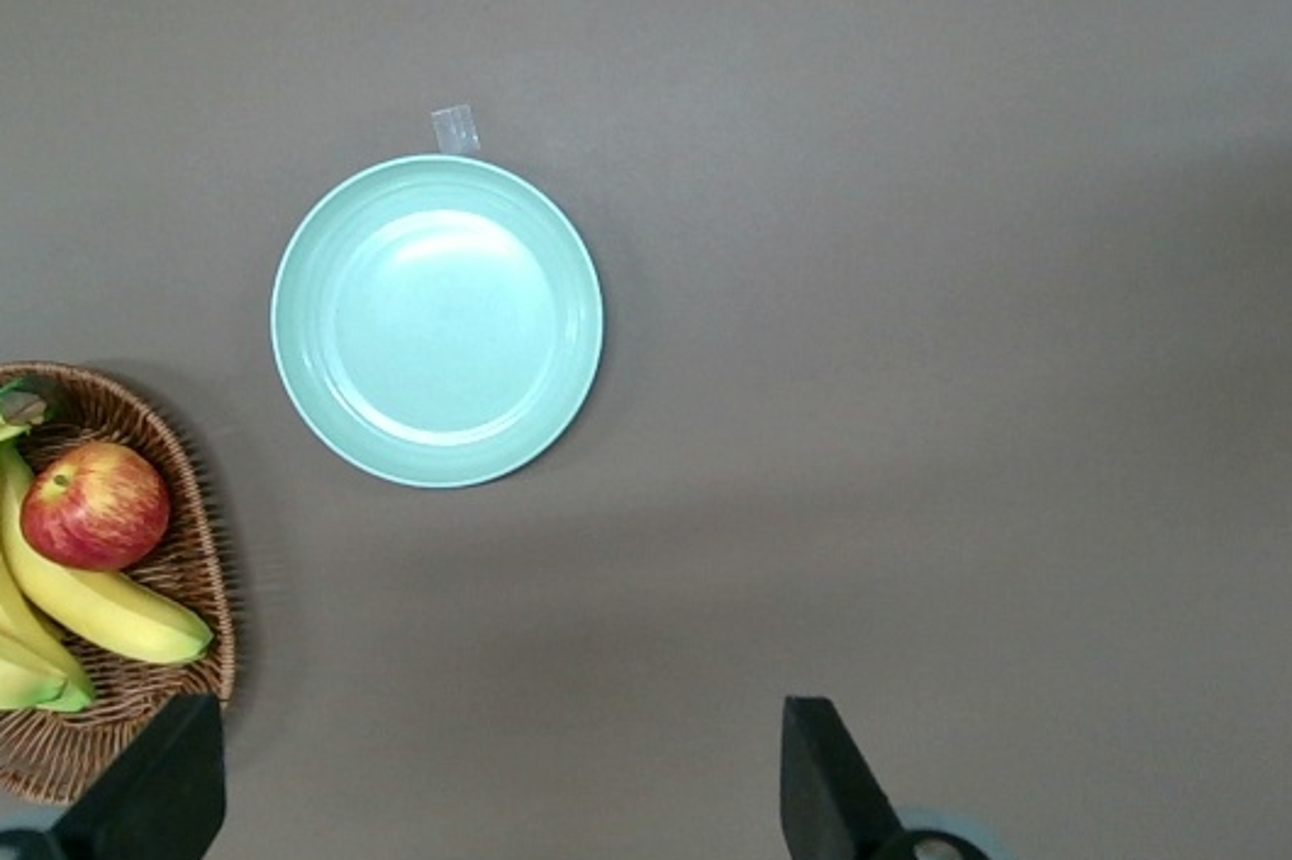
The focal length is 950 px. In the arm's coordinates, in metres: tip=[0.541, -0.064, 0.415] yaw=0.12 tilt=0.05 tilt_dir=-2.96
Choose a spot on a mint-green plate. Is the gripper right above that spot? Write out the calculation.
Mint-green plate: pixel (437, 300)
Spot straight below the gripper: (584, 401)
Error right in the picture ≈ -0.088 m
Error up in the picture ≈ 0.061 m
Picture right, in the arm's axes = (cos(yaw), sin(yaw)) = (cos(0.12), sin(0.12)) = (0.993, 0.120)
Picture up, in the arm's axes = (-sin(yaw), cos(yaw)) = (-0.120, 0.993)
Move = error right × picture right + error up × picture up = -0.088 × (0.993, 0.120) + 0.061 × (-0.120, 0.993) = (-0.095, 0.050) m
Target = tip + move = (0.541, -0.064) + (-0.095, 0.050) = (0.446, -0.014) m
Distance to move = √((-0.095)² + 0.050²) = 0.107 m
Lined up (within 0.02 m)? 0.107 ≥ 0.02, so no
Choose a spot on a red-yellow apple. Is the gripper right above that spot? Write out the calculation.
Red-yellow apple: pixel (96, 512)
Spot straight below the gripper: (584, 401)
Error right in the picture ≈ -0.272 m
Error up in the picture ≈ -0.052 m
Picture right, in the arm's axes = (cos(yaw), sin(yaw)) = (cos(0.12), sin(0.12)) = (0.993, 0.120)
Picture up, in the arm's axes = (-sin(yaw), cos(yaw)) = (-0.120, 0.993)
Move = error right × picture right + error up × picture up = -0.272 × (0.993, 0.120) + (-0.052) × (-0.120, 0.993) = (-0.264, -0.084) m
Target = tip + move = (0.541, -0.064) + (-0.264, -0.084) = (0.277, -0.148) m
Distance to move = √((-0.264)² + (-0.084)²) = 0.277 m
Lined up (within 0.02 m)? 0.277 ≥ 0.02, so no
